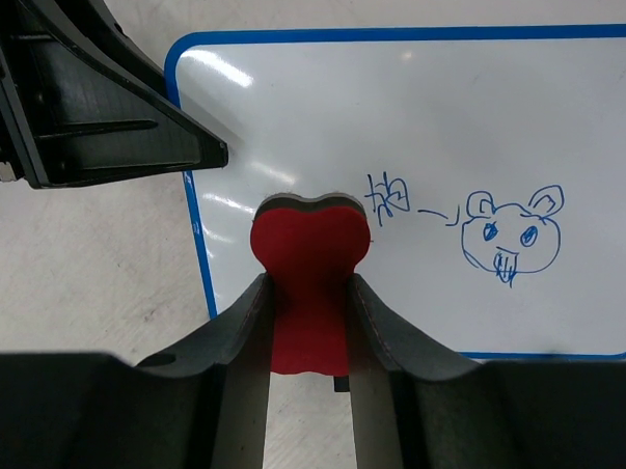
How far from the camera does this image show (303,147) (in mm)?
220

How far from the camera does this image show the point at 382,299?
0.266 meters

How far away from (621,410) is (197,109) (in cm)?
21.4

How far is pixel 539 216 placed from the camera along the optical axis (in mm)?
237

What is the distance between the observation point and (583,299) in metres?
0.259

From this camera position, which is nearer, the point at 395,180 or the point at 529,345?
the point at 395,180

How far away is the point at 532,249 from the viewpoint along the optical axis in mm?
246

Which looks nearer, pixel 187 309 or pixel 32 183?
pixel 32 183

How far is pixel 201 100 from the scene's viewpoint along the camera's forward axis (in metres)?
0.209

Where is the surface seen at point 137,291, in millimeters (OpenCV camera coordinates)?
(-144, 47, 331)

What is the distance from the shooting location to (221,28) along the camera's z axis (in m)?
0.365

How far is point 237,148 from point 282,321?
0.367ft

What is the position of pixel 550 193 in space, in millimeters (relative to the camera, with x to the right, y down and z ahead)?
(136, -23, 231)

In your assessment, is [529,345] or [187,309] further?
[187,309]

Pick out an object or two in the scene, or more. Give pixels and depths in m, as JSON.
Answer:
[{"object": "red bone-shaped eraser", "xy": [309, 242], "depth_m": 0.133}]

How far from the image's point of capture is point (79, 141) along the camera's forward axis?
0.188 m

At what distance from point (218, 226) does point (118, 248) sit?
0.463ft

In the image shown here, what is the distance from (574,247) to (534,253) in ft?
0.079
